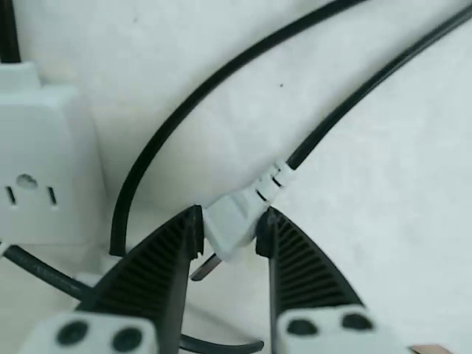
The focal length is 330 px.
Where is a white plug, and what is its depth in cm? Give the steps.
Position in the image: (230, 219)
Edges: (208, 241), (290, 169)
Apparent size = sqrt((290 - 208)^2 + (241 - 169)^2) = 109 px
Real size ≈ 4.2 cm
Depth = focal length * real size / apparent size = 330 * 4.2 / 109 = 12.7 cm
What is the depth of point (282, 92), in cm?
10.7
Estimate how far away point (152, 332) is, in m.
0.074
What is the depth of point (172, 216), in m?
0.130
